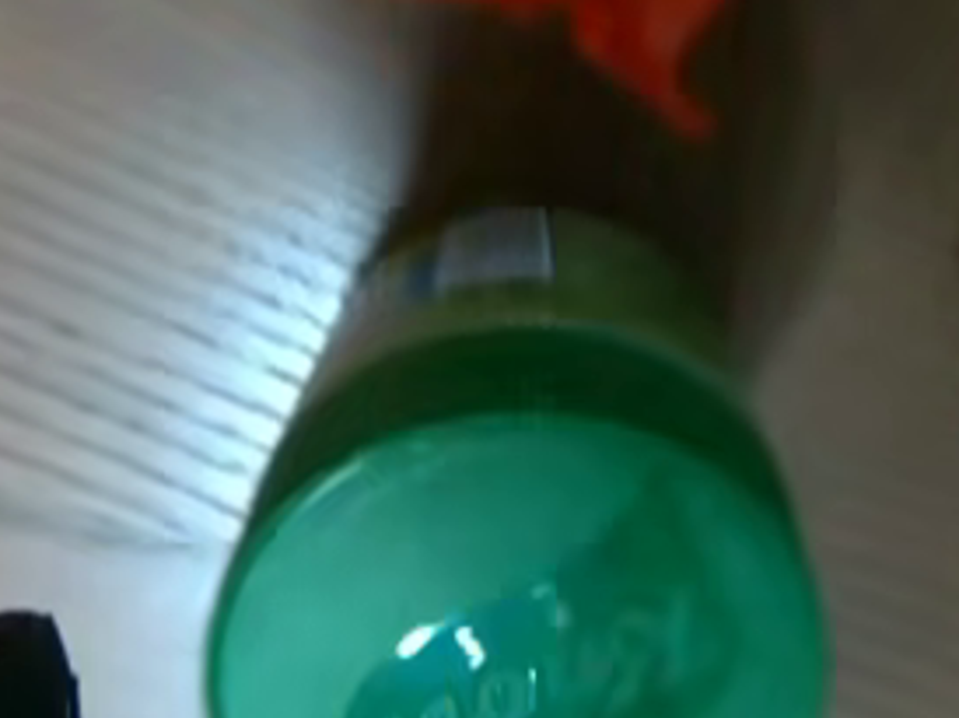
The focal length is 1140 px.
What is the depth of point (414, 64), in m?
0.181
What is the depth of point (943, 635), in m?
0.222
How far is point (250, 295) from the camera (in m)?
0.190
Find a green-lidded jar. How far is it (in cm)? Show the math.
Pixel: (523, 656)
Edges: (236, 556), (803, 556)
Span in the image = 803 − 236 = 567 px
Real span ≈ 5.8 cm
Distance = focal length × real span / span in the image = 1140 × 5.8 / 567 = 11.7 cm
